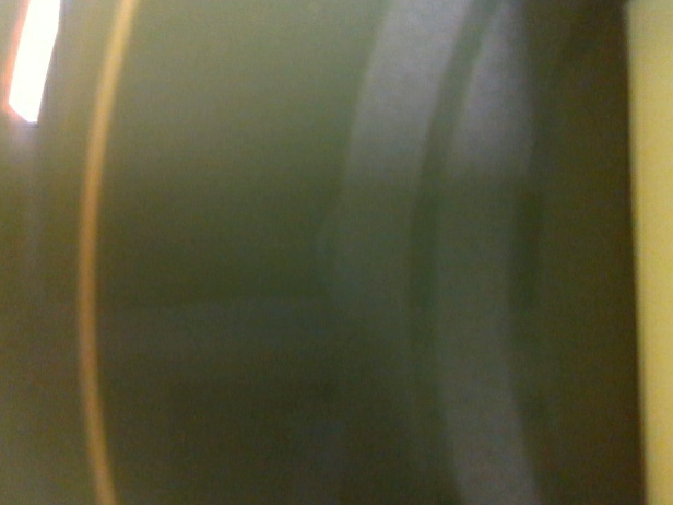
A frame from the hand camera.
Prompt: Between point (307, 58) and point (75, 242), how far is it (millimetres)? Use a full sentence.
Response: Between point (75, 242) and point (307, 58), the distance is 22mm.

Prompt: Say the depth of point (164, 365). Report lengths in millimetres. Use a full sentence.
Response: From the viewpoint of this photo, point (164, 365) is 49mm away.

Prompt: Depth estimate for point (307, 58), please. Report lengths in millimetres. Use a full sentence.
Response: In camera coordinates, point (307, 58) has a depth of 49mm.

